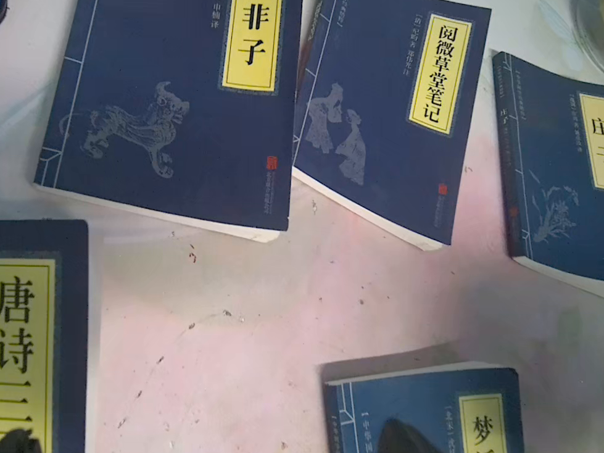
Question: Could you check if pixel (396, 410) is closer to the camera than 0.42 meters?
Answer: yes

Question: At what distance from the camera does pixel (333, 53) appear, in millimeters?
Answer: 290 millimeters

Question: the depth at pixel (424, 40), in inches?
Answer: 13.0 inches

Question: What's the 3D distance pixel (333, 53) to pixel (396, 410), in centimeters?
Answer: 21.2 centimeters

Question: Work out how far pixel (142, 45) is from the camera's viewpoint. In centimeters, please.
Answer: 21.0 centimeters

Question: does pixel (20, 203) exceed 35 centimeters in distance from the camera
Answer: no

